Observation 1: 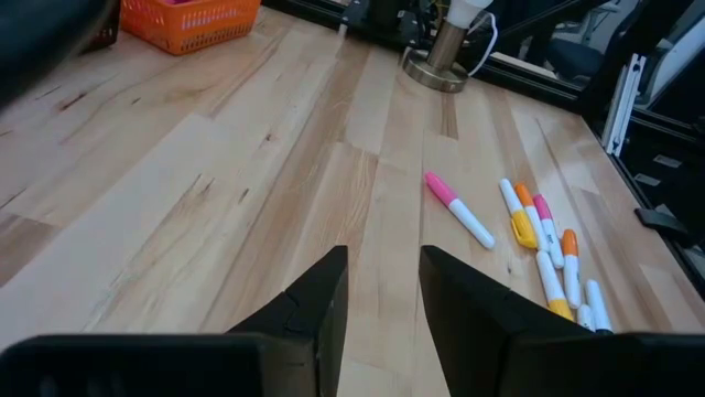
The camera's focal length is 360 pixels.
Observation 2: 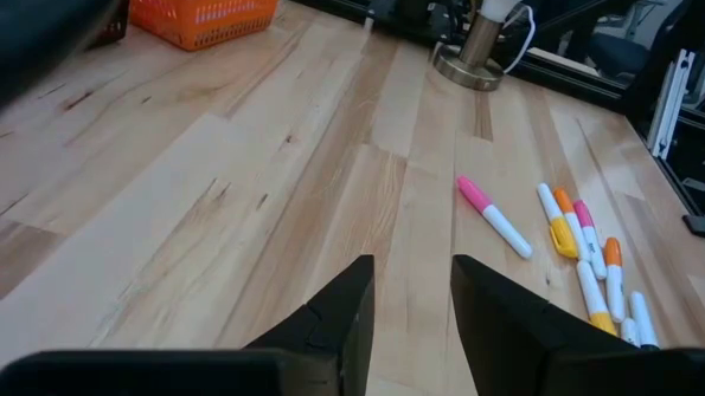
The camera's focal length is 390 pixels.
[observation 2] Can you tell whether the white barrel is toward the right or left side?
right
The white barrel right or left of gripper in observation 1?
right
